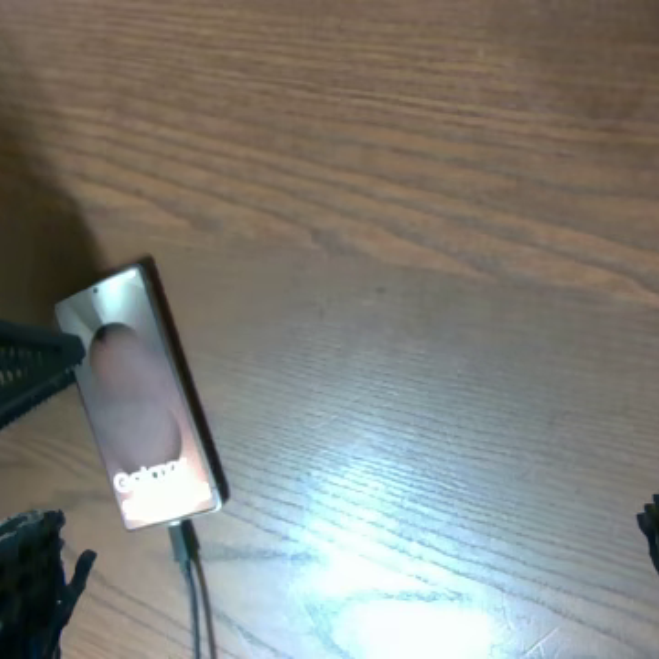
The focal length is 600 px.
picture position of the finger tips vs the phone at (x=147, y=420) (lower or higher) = lower
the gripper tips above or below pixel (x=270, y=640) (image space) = above
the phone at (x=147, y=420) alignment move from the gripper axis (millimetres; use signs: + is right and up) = [-122, -141]
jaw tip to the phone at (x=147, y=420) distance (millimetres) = 310
